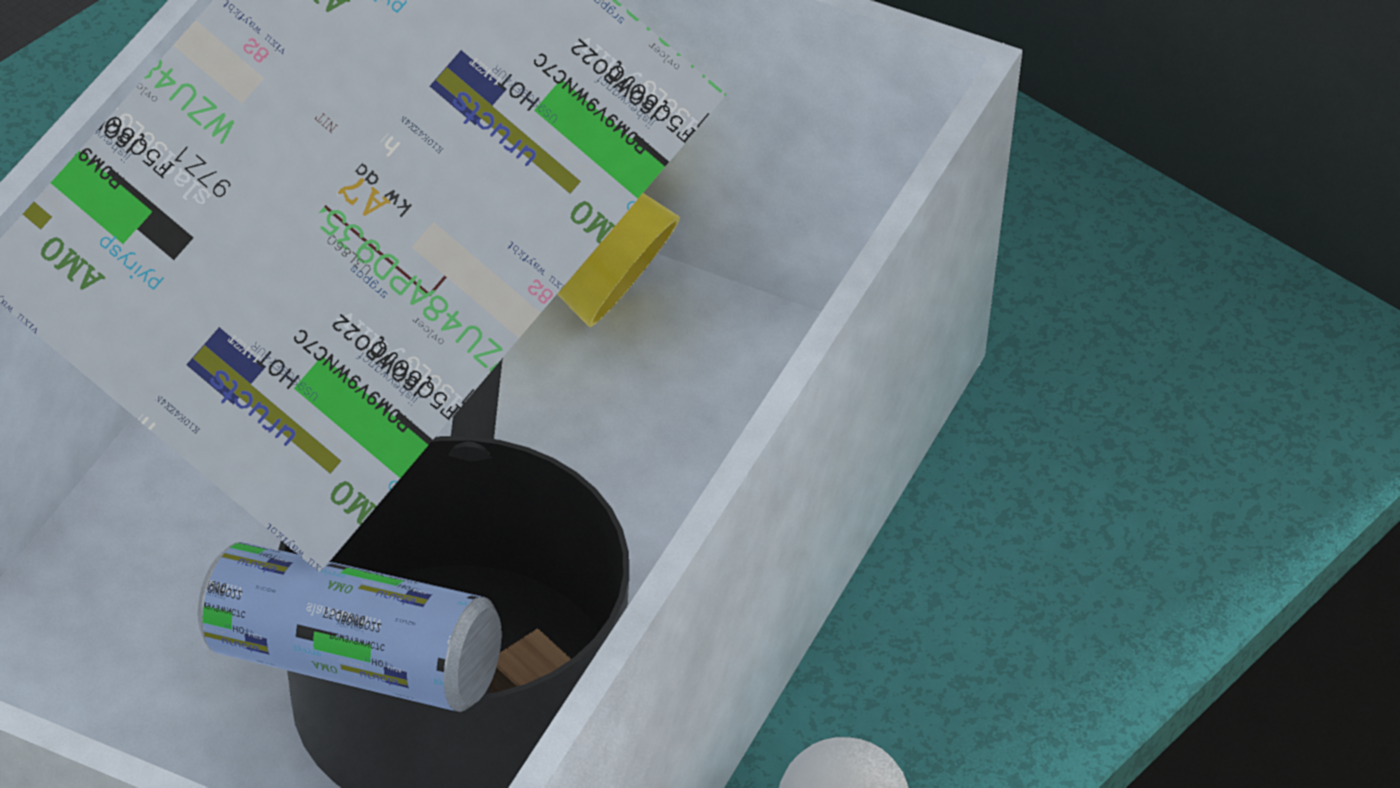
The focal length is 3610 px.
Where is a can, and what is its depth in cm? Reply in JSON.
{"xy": [350, 626], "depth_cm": 163.4}
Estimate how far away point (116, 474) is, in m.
1.89
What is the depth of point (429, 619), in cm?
162.5
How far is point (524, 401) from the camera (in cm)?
194.0
